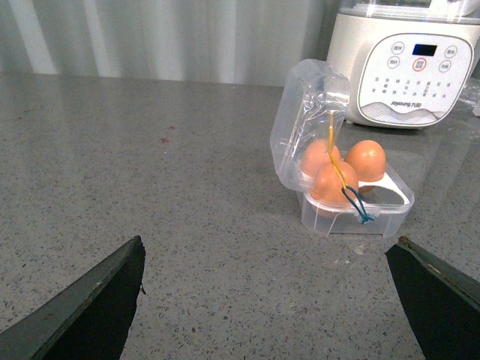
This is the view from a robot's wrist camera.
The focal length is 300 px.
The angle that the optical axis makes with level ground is 31°.
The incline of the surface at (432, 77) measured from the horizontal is 89°.
